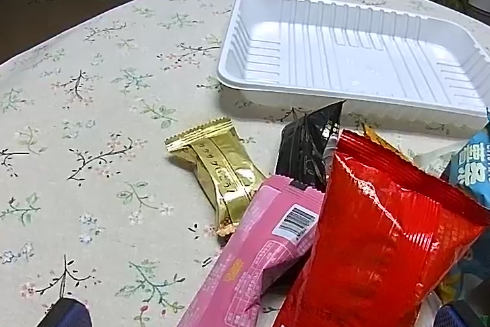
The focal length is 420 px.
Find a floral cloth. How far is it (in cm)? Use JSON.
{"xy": [113, 225], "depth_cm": 24.9}
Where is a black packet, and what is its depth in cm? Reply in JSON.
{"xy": [309, 151], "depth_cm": 25.7}
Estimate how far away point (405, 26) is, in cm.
44.9
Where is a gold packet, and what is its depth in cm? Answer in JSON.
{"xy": [218, 175], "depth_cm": 25.7}
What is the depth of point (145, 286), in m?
0.22
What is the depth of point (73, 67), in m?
0.37
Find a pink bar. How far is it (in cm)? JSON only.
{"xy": [248, 286], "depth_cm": 19.1}
